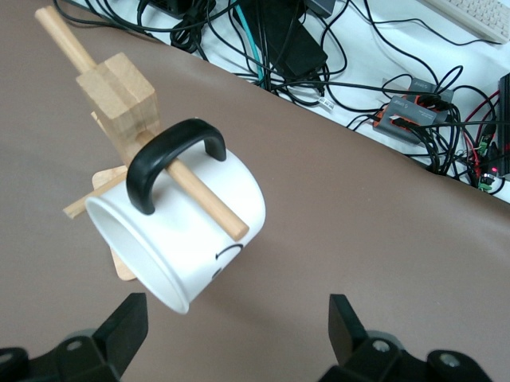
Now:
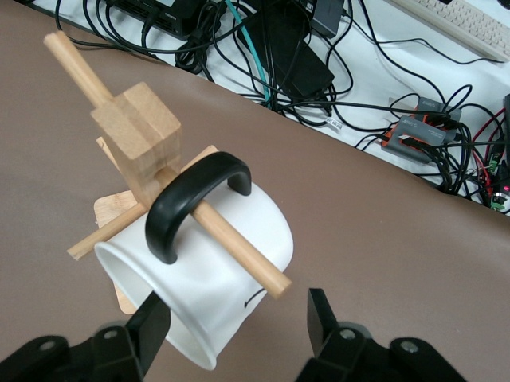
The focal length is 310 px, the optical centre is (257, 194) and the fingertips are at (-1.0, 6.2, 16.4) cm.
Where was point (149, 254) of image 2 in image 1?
[130, 206]
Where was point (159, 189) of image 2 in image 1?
[139, 149]
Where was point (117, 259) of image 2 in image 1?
[104, 211]
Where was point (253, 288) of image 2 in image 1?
[224, 242]
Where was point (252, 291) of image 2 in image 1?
[223, 245]
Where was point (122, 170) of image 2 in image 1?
[108, 134]
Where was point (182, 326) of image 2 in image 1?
[161, 274]
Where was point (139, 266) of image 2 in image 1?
[121, 215]
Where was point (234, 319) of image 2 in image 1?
[207, 270]
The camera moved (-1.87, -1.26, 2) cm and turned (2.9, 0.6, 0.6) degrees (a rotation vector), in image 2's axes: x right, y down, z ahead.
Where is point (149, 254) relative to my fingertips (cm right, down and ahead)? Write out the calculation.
In image 1: (130, 206)
Lens distortion: small
Without the rotation = (130, 206) rotated by (-2.9, -0.6, -0.6) degrees = (126, 223)
Parallax in y = 223 − 254 = -31 px
Pixels from centre = 223 − 194 = 29 px
Depth = (focal length × move down − pixels from centre × move ahead) ÷ parallax = (310 × (-1.26) − 29 × 2) ÷ (-31) = (-390.6 − 58) ÷ (-31) = -448.6 ÷ (-31) = 14.5 cm
Right of the camera = (x − centre x) × depth ÷ focal length = (149 − 257) × 14.5 ÷ 310 = -5.1 cm
Down from the camera = (y − centre y) × depth ÷ focal length = (254 − 194) × 14.5 ÷ 310 = 2.8 cm
From the fingertips = (right, down, depth) − fingertips = (-5.1, 2.8, 14.5) − (-1.0, 6.2, 16.4) = (-4.1, -3.4, -1.9) cm
Between the fingers? no
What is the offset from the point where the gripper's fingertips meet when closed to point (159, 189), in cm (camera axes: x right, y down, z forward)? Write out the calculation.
In image 1: (139, 149)
Lens distortion: small
Without the rotation = (139, 149) rotated by (-2.9, -0.6, -0.6) degrees = (136, 166)
Parallax in x = 136 − 159 = -23 px
Pixels from centre = 136 − 257 = -121 px
Depth = (focal length × move right − pixels from centre × move ahead) ÷ parallax = (310 × (-1.87) − (-121) × 2) ÷ (-23) = (-579.7 − (-242)) ÷ (-23) = -337.7 ÷ (-23) = 14.7 cm
Right of the camera = (x − centre x) × depth ÷ focal length = (159 − 257) × 14.7 ÷ 310 = -4.6 cm
Down from the camera = (y − centre y) × depth ÷ focal length = (189 − 194) × 14.7 ÷ 310 = -0.2 cm
From the fingertips = (right, down, depth) − fingertips = (-4.6, -0.2, 14.7) − (-1.0, 6.2, 16.4) = (-3.6, -6.4, -1.7) cm
Between the fingers? no
